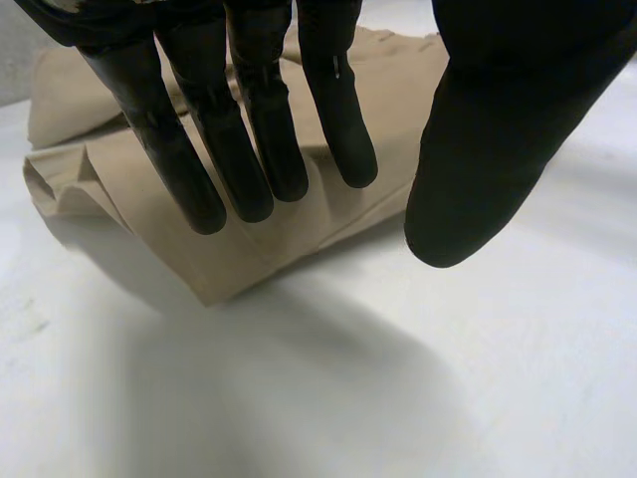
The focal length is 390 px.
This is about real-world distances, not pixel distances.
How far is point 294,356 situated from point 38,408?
9.7cm

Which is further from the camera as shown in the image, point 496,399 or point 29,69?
point 29,69

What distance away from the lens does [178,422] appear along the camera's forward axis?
136 mm

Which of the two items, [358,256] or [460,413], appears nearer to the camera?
[460,413]

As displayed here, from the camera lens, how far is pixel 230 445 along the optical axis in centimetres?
12.8

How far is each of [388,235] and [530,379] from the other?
0.089 m

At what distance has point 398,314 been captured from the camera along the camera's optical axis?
0.161 meters

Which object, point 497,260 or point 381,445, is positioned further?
point 497,260

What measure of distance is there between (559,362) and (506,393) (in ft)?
0.083

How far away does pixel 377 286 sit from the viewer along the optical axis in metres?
0.173

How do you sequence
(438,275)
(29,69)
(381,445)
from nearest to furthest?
1. (381,445)
2. (438,275)
3. (29,69)

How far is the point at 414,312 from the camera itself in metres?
0.161

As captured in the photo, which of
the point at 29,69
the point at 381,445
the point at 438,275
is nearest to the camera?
the point at 381,445

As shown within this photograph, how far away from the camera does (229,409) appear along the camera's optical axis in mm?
137

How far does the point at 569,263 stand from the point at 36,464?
0.729 feet

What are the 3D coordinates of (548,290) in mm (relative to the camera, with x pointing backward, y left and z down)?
(-164, -97, 20)

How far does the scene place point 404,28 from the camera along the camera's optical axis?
583mm

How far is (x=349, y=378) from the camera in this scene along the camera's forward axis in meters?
0.140

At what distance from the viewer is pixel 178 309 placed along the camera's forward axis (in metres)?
0.175

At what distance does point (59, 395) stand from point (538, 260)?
20.8cm

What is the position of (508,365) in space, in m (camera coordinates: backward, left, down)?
(-0.141, -0.069, 0.045)

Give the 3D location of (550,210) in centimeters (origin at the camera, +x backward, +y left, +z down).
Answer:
(-20.1, -12.0, -1.6)

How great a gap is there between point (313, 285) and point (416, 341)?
5.1cm
